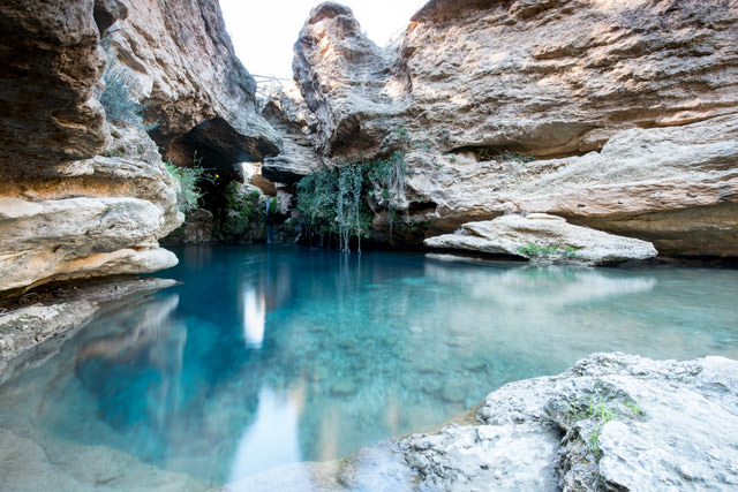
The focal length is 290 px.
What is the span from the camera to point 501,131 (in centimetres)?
1070

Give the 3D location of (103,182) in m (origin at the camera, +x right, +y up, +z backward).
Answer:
(-3.48, 0.83, -3.80)

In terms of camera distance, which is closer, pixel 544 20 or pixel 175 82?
pixel 175 82

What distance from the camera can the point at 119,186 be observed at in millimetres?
4066

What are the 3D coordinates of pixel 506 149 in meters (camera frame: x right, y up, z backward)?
(5.37, 3.77, -11.32)

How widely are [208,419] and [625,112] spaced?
13.1 metres

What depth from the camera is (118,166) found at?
3891mm

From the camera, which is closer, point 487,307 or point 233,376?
point 233,376

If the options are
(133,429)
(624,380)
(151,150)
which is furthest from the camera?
(151,150)

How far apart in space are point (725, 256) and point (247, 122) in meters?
15.6

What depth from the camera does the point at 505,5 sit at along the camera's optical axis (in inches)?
435

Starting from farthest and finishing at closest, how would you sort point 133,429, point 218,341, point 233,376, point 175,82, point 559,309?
point 175,82
point 559,309
point 218,341
point 233,376
point 133,429

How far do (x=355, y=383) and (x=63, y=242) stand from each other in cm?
371

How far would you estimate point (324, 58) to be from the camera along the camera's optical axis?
1383 cm

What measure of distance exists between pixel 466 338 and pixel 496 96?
10.8 m

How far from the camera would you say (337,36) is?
536 inches

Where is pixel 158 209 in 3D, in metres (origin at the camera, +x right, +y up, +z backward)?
(-3.36, 0.59, -4.64)

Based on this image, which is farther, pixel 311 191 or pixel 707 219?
pixel 311 191

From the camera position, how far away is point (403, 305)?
454 centimetres

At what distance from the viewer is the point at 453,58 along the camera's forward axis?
11586 millimetres

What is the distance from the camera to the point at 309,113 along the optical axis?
16859 millimetres

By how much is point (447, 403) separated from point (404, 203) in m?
10.7

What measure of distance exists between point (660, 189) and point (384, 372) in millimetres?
8734
